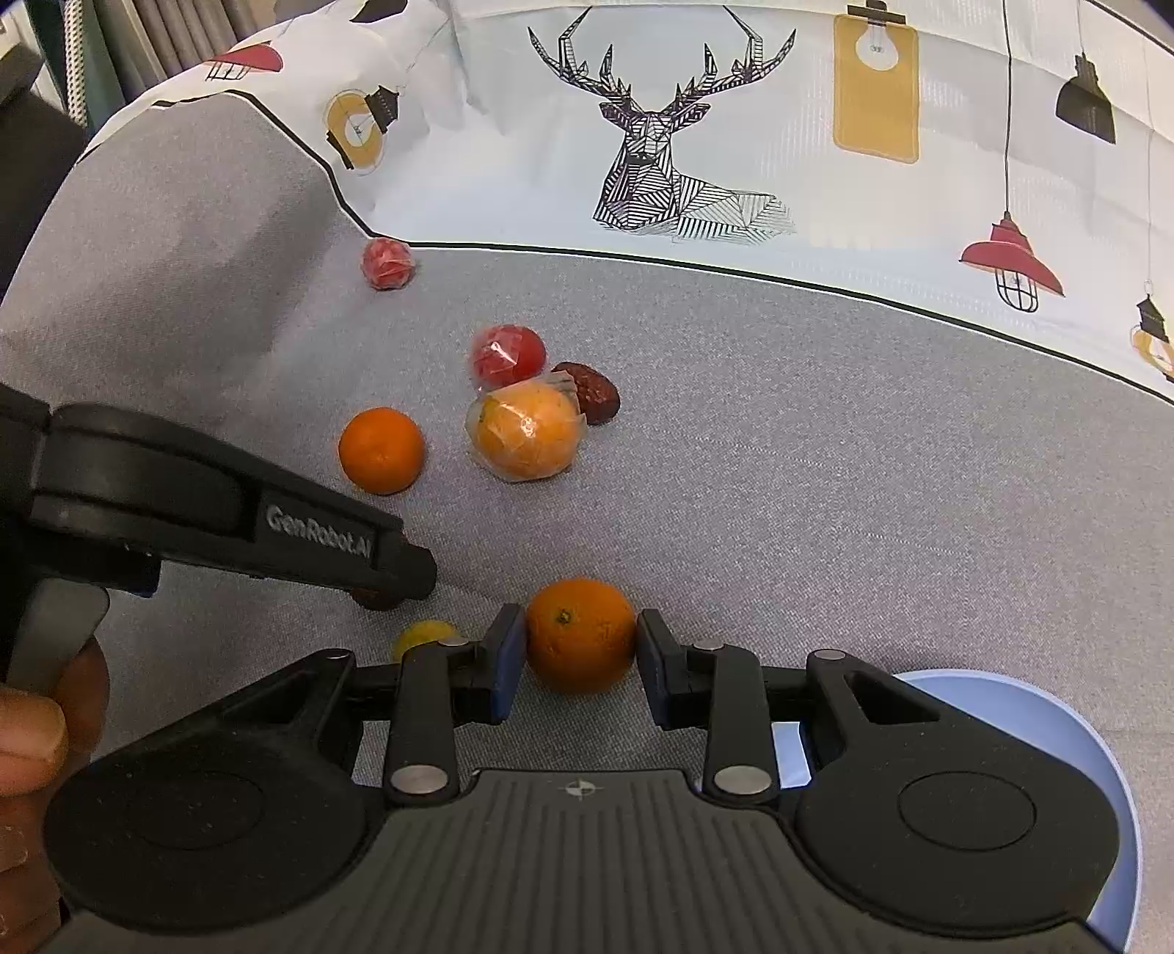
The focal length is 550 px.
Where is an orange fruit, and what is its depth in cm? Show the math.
Position in the image: (580, 624)
Endpoints: (579, 577), (583, 692)
Apparent size = √((583 - 579)² + (692 - 577)²) = 115 px
Actual size ≈ 3.2 cm
Distance from the camera = focal length · actual size / apparent size = 550 · 3.2 / 115 = 15.3 cm
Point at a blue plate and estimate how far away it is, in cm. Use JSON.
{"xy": [1029, 713], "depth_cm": 12.5}
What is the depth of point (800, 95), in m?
0.275
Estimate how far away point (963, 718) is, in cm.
6.1
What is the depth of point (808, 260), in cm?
27.7
